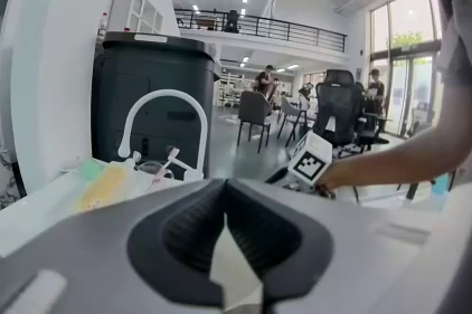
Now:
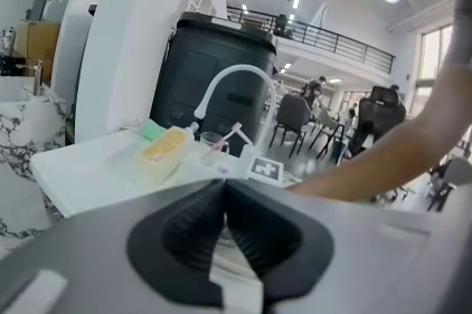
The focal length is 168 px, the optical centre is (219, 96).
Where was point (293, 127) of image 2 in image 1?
[256, 122]
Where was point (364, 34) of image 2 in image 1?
[314, 18]
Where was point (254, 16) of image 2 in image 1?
[205, 15]
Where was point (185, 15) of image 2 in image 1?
[108, 35]
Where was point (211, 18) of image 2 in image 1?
[136, 35]
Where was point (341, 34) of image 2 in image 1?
[292, 21]
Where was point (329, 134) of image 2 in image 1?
[293, 121]
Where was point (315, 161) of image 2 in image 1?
[285, 149]
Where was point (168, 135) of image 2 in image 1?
[106, 174]
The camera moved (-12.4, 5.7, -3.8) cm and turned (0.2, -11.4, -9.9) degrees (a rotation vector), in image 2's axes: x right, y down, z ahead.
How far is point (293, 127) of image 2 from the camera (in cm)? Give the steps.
In image 1: (256, 122)
Lens distortion: small
Without the rotation = (256, 122) rotated by (-0.2, 11.4, 9.9) degrees = (287, 134)
Disparity in y = 134 - 127 = 7 px, too small to triangulate
Depth ~ 206.9 cm
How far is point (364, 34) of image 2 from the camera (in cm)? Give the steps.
In image 1: (314, 18)
Lens distortion: too large to triangulate
Depth ~ 478.5 cm
